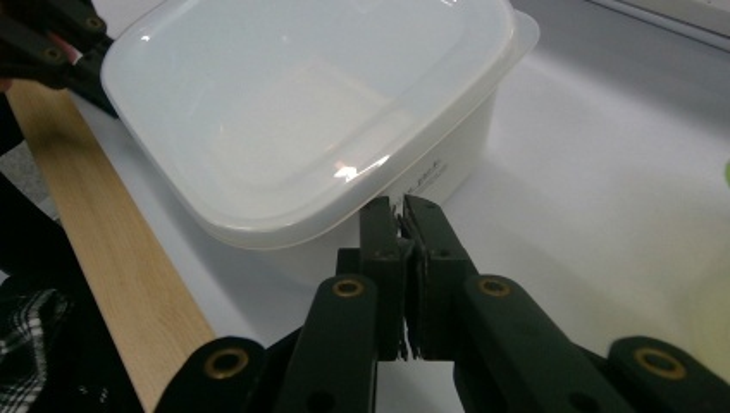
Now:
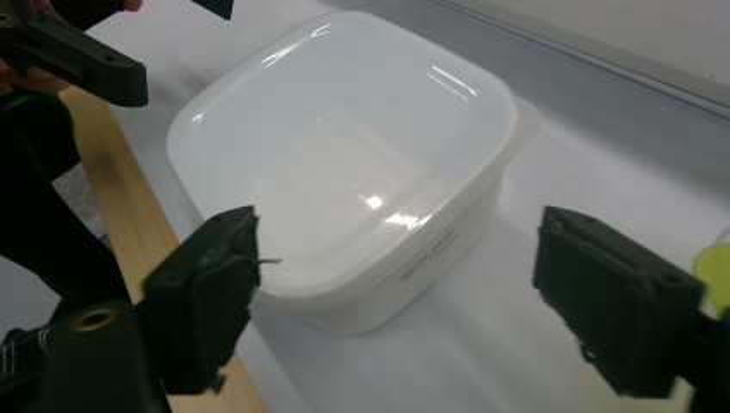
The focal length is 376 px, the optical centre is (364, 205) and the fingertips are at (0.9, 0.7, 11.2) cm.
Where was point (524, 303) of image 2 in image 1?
[517, 251]
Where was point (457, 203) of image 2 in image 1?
[436, 129]
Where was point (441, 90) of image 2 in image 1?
[422, 2]
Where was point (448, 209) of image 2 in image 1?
[425, 135]
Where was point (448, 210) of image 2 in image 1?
[425, 137]
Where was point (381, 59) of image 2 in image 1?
out of view
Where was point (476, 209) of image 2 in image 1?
[459, 143]
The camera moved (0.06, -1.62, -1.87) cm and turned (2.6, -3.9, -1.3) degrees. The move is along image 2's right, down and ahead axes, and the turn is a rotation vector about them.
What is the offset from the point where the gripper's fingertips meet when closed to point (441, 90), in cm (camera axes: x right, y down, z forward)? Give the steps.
In image 1: (422, 2)
Lens distortion: small
Without the rotation = (422, 2) rotated by (-2.6, 3.9, 1.3) degrees = (451, 23)
Parallax in y = 23 - 90 = -67 px
Pixels from centre = 23 - 205 = -182 px
Depth = (focal length × move down - pixels from centre × move ahead) / parallax = (376 × (-1.62) - (-182) × (-1.87)) / (-67) = (-609.12 - 340.34) / (-67) = -949.46 / (-67) = 14.2 cm
Right of the camera = (x - centre x) × depth / focal length = (441 - 364) × 14.2 / 376 = 2.9 cm
Down from the camera = (y - centre y) × depth / focal length = (90 - 205) × 14.2 / 376 = -4.3 cm
Offset = (right, down, depth) - fingertips = (2.9, -4.3, 14.2) - (0.9, 0.7, 11.2) = (2.0, -5.0, 3.0) cm
Between the fingers? no
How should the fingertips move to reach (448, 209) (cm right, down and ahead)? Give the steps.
In image 1: (425, 135)
Lens distortion: small
Without the rotation = (425, 135) rotated by (-2.6, 3.9, 1.3) degrees = (452, 153)
Parallax in y = 153 - 209 = -56 px
Pixels from centre = 153 - 205 = -52 px
Depth = (focal length × move down - pixels from centre × move ahead) / parallax = (376 × (-1.62) - (-52) × (-1.87)) / (-56) = (-609.12 - 97.24) / (-56) = -706.36 / (-56) = 12.6 cm
Right of the camera = (x - centre x) × depth / focal length = (448 - 364) × 12.6 / 376 = 2.8 cm
Down from the camera = (y - centre y) × depth / focal length = (209 - 205) × 12.6 / 376 = 0.1 cm
Offset = (right, down, depth) - fingertips = (2.8, 0.1, 12.6) - (0.9, 0.7, 11.2) = (1.9, -0.6, 1.4) cm
Between the fingers? maybe
